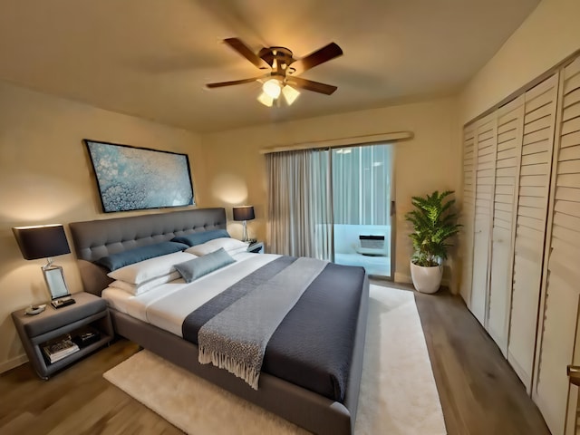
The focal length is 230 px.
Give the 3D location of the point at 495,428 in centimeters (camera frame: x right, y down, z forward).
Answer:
(123, 126, 138)

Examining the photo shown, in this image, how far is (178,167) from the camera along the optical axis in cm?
365

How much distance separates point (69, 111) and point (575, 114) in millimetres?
4135

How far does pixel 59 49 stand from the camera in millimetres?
1646

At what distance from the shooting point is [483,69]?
7.06 feet

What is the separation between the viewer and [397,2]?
4.38 ft

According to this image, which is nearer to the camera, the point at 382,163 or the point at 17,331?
the point at 17,331

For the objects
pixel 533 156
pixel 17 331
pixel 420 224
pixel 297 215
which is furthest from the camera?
pixel 297 215

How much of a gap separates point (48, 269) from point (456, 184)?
4.56m

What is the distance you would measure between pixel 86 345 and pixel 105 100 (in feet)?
8.37

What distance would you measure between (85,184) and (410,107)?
13.5ft

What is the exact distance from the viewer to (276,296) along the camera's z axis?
79.7 inches

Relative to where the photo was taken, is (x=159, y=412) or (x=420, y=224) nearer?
(x=159, y=412)

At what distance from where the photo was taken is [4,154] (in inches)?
81.3

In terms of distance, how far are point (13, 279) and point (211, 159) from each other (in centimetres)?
295

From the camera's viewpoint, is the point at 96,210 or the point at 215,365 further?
the point at 96,210

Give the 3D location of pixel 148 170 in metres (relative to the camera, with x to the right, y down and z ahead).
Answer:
(-1.97, -0.65, 3.20)

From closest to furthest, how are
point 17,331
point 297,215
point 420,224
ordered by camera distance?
point 17,331 < point 420,224 < point 297,215

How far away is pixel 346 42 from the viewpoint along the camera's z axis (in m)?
1.71

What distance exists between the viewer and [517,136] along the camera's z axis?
5.61ft

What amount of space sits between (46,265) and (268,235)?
272cm

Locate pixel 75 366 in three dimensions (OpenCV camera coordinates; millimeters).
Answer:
(-1919, 1335, 2059)

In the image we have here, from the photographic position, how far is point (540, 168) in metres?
1.47
